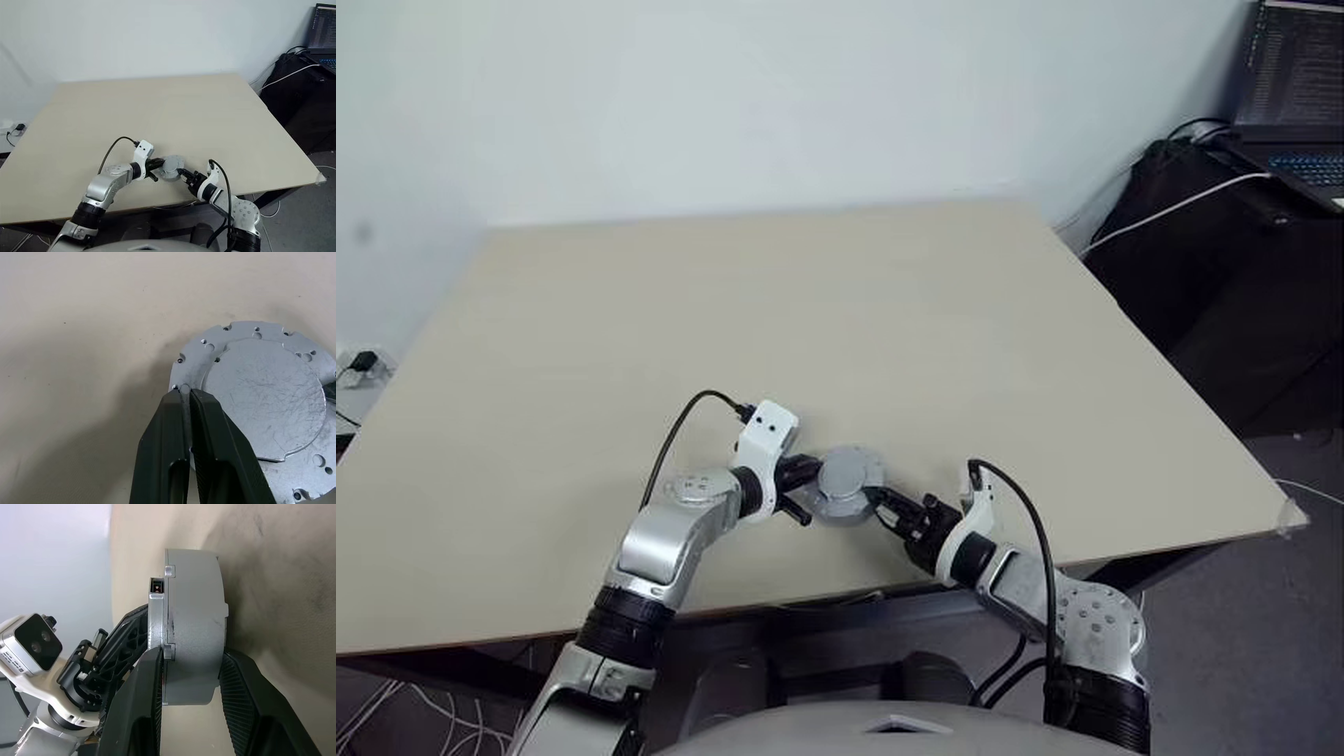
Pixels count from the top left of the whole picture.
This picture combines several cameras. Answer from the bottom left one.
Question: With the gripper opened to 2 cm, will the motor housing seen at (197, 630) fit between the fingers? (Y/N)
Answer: N.

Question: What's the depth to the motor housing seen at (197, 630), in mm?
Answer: 86 mm.

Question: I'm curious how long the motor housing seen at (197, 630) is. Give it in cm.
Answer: 7.7 cm.

